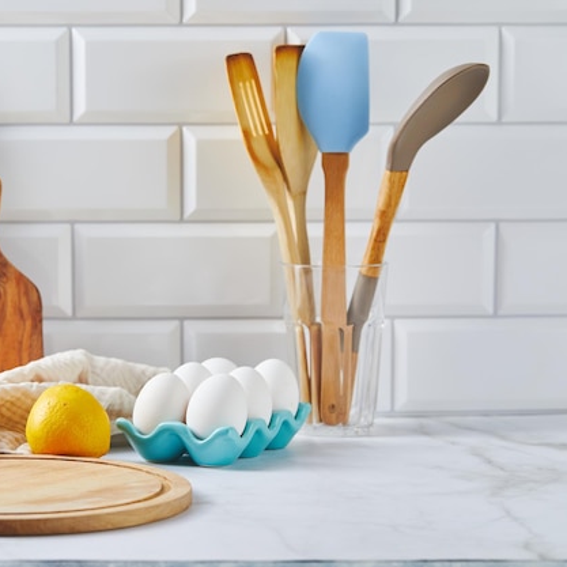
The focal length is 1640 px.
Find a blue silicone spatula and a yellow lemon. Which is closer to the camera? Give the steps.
Blue silicone spatula: at (336, 143), depth ~ 132.5 cm
Yellow lemon: at (68, 423), depth ~ 116.0 cm
Comparison: 116.0 < 132.5
Closer to the camera: yellow lemon
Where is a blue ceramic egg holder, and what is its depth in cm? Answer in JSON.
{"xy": [216, 441], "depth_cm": 114.9}
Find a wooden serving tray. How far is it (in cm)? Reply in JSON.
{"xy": [14, 494], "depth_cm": 104.2}
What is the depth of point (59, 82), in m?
1.393
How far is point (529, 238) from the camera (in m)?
1.412
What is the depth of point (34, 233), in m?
1.399
